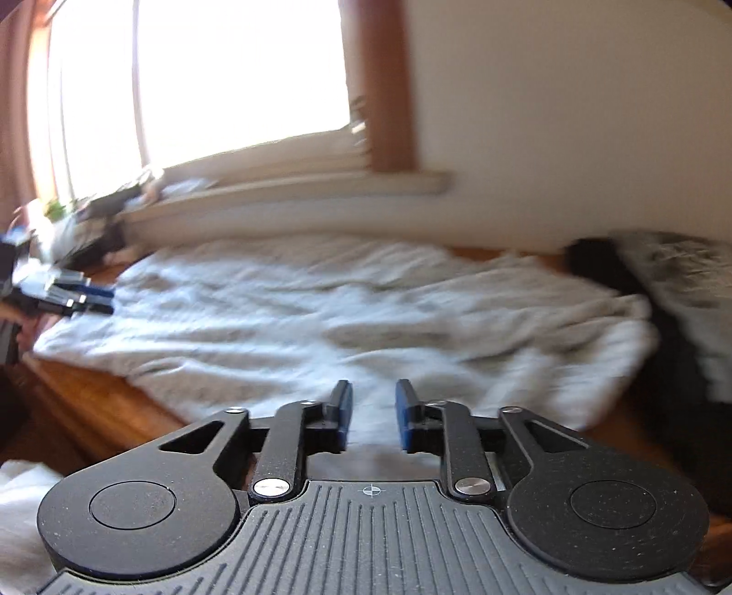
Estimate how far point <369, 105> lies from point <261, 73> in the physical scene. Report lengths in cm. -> 32.2
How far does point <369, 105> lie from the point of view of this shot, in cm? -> 41.8
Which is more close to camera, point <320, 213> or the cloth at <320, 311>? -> cloth at <320, 311>
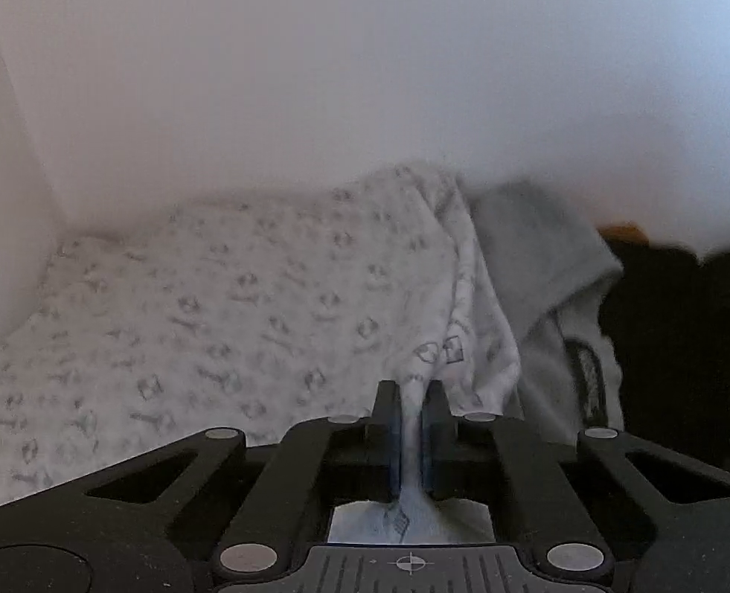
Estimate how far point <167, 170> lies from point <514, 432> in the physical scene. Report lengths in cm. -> 34.3
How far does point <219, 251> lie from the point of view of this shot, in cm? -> 32.3
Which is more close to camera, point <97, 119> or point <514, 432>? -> point <514, 432>
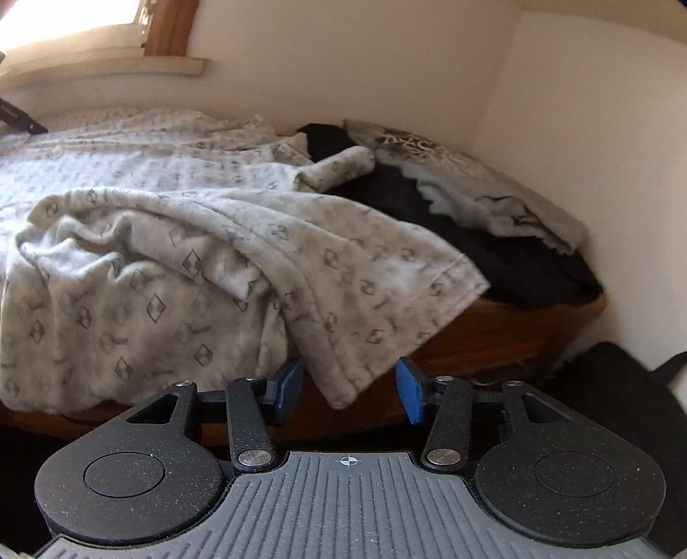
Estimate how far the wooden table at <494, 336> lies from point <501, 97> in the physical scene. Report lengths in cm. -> 51.1
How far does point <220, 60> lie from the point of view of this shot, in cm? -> 39.2
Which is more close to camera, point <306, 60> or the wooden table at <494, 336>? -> wooden table at <494, 336>
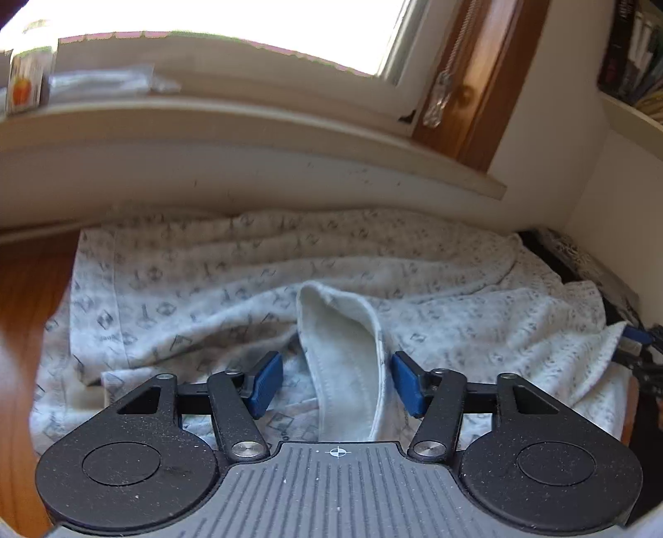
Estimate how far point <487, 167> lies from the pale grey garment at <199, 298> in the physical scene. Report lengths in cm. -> 43.4
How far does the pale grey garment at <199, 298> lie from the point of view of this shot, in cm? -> 18.7
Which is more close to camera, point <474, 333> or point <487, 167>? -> point <474, 333>
